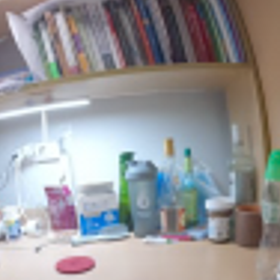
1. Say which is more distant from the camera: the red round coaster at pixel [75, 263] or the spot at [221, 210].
The spot at [221, 210], by depth.
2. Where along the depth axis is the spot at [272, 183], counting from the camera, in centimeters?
37.6 centimeters or so.
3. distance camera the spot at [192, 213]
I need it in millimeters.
Approximately 751 millimeters.
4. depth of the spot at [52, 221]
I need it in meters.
That's 0.836 meters.
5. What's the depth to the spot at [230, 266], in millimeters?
469 millimeters from the camera.
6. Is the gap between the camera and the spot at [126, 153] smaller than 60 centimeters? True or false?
false
